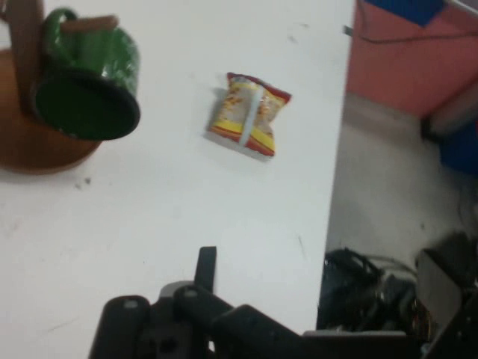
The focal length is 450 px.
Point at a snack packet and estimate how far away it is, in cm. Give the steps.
Position in the image: (252, 102)
Edges: (241, 144), (261, 80)
Size in the image = √((261 - 241)² + (144 - 80)²) = 67 px
True size ≈ 8.4 cm
Distance from the camera = focal length · true size / size in the image = 450 · 8.4 / 67 = 56.4 cm
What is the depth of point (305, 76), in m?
0.624
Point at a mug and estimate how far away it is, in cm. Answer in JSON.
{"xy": [85, 93], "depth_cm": 42.1}
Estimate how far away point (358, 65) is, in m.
1.288
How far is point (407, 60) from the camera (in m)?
1.245
